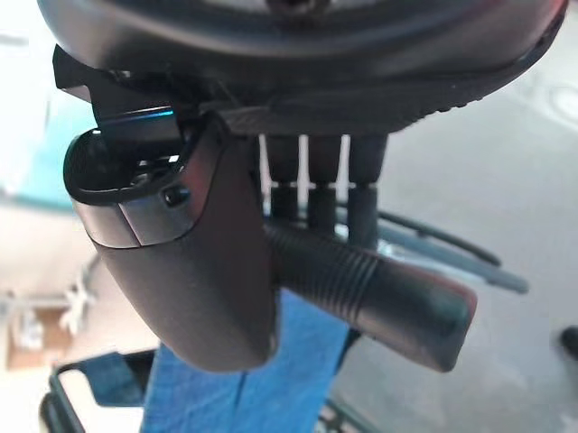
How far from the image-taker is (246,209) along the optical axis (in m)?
0.073

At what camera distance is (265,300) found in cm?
8.6

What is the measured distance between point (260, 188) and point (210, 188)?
7.2 cm

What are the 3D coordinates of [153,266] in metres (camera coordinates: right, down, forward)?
(-0.030, 0.009, 0.061)

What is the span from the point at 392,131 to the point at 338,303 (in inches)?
2.53

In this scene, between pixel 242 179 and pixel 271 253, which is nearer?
pixel 242 179

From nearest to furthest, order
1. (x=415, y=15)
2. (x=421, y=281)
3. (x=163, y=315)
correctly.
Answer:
1. (x=415, y=15)
2. (x=163, y=315)
3. (x=421, y=281)

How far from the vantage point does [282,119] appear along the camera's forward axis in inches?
2.91

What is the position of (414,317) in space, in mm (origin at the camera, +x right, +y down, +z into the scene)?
(44, 32, 93)

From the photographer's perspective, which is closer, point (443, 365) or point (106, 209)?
point (106, 209)

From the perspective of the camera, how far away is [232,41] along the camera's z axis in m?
0.046

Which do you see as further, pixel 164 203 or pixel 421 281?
pixel 421 281

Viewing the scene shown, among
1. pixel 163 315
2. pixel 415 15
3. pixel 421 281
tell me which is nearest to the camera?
pixel 415 15

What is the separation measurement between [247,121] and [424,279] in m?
0.082

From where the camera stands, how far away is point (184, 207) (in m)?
0.056

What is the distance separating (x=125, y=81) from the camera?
0.174ft

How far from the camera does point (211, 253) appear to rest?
65 millimetres

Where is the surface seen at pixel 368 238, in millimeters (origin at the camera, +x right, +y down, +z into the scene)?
(42, 7, 139)

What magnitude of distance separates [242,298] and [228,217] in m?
0.024

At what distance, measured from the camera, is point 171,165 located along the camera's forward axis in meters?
0.058

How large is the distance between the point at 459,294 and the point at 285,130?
0.081 metres

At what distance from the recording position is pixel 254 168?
0.413 feet
